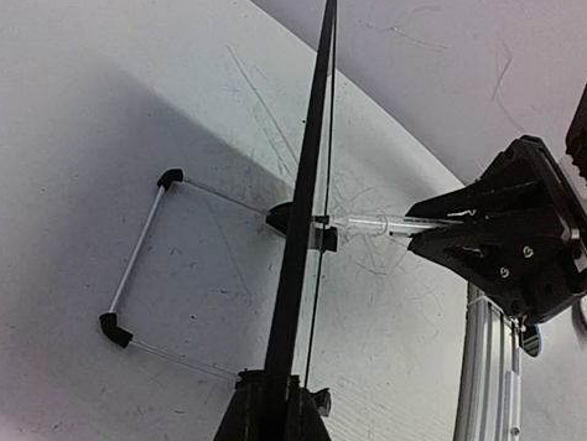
lens-to-point (22, 307) distance	0.225 m.
depth to point (235, 358)	0.297 m.
distance from camera to point (218, 305)	0.313 m.
direct distance point (218, 305)–point (22, 307)	0.144 m.
point (254, 61) distance from lens	0.537 m.
3D dist point (332, 359) to point (238, 146)	0.229 m.
point (332, 359) observed depth	0.347 m.
